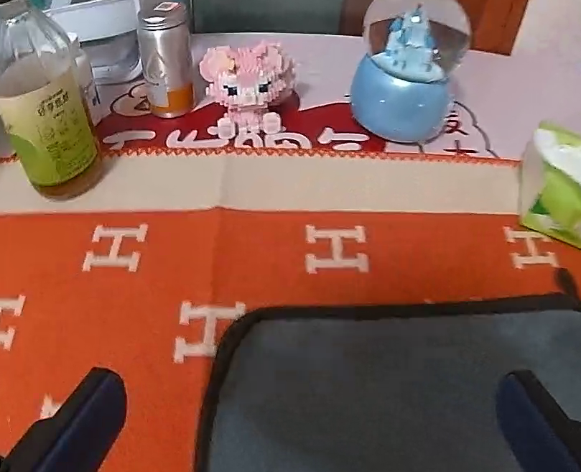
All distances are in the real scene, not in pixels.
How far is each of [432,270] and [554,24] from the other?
0.515 metres

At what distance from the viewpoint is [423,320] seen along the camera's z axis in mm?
290

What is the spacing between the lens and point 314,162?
0.397 m

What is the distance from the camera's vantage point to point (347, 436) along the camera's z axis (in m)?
0.239

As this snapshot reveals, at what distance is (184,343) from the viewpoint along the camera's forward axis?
283 millimetres

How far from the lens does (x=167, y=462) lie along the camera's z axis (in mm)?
233

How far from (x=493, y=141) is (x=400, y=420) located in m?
0.327

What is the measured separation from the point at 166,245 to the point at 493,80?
47.0cm

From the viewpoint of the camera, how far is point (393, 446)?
0.235 meters

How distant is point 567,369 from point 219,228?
0.285m

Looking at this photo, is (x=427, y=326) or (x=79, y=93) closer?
(x=427, y=326)

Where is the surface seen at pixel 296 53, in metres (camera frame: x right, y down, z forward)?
(0.007, -0.231, 0.528)

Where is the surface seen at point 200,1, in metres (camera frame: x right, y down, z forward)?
(-0.137, -0.352, 0.589)

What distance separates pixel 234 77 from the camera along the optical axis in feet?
1.229

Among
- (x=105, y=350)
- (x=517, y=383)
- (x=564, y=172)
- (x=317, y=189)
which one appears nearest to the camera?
(x=517, y=383)

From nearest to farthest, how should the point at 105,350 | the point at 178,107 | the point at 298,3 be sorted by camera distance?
the point at 105,350
the point at 178,107
the point at 298,3

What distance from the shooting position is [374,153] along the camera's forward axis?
0.408 m

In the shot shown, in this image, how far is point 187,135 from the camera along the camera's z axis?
1.371 feet

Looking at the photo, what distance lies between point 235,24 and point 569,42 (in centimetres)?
53.9

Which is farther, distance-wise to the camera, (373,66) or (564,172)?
(373,66)

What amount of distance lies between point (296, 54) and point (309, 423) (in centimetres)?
44.0

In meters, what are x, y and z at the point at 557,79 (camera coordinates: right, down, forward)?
(0.405, -0.243, 0.557)

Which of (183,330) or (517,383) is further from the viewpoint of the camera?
(183,330)
